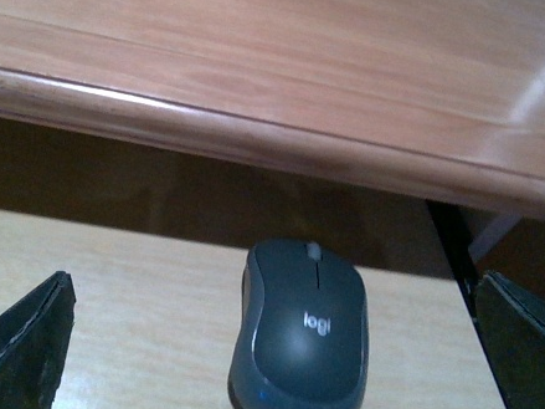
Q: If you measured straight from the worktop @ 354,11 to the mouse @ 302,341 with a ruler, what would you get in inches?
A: 9.6 inches
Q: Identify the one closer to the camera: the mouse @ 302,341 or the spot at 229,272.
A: the mouse @ 302,341
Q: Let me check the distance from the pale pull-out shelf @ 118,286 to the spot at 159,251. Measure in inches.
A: 1.1 inches
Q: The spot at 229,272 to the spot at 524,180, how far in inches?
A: 5.8 inches
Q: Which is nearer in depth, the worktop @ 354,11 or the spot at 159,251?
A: the spot at 159,251
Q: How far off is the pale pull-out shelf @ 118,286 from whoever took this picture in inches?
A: 9.0 inches
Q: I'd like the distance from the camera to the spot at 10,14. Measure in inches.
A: 8.7 inches
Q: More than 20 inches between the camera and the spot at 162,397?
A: no
